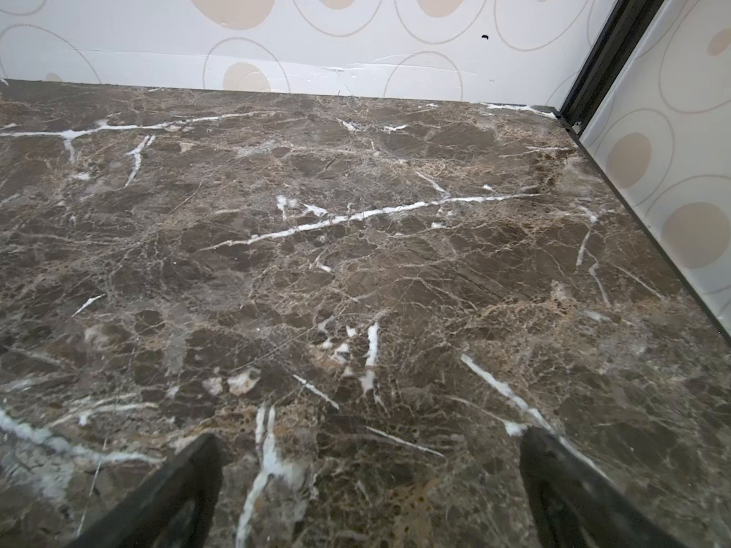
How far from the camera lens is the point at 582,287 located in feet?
0.70

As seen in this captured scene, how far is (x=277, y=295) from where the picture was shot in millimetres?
198

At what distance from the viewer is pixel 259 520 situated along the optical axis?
134 mm

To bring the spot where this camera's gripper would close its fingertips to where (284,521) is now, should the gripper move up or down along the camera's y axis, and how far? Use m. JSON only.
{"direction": "down", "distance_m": 0.050}

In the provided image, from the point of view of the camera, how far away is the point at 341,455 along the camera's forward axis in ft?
0.49

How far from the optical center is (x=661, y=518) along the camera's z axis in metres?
0.14

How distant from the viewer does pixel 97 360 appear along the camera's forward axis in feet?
0.56

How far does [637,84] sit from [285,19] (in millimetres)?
403

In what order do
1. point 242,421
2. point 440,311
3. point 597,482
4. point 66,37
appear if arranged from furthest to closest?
1. point 66,37
2. point 440,311
3. point 242,421
4. point 597,482

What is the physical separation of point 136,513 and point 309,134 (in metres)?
0.30

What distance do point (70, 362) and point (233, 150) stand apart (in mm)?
194

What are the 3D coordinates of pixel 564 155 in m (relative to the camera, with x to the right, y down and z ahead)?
(0.205, -0.114, 0.308)

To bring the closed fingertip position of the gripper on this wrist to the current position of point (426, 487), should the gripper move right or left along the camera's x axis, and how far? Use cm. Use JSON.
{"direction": "right", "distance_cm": 2.7}

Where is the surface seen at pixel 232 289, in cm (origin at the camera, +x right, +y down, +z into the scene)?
(-8.5, 0.9, 19.9)

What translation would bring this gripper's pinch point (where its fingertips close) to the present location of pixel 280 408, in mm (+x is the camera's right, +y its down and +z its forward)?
(-45, 15, 65)

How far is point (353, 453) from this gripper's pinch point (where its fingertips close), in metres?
0.06

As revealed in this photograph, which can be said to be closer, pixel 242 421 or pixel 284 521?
pixel 284 521

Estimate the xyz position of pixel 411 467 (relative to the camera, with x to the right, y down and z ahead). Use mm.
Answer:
(22, 87, 147)

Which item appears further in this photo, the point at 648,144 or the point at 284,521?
the point at 648,144

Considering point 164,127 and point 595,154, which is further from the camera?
point 595,154

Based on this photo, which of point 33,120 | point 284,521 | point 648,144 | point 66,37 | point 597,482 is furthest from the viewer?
point 66,37

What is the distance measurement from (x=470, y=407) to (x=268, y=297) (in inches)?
5.26

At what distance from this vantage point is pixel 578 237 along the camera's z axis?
24.2 cm

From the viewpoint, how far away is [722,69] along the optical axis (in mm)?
260

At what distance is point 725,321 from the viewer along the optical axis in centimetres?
25.3

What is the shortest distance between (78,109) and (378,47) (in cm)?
32.0

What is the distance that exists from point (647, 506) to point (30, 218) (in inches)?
15.98
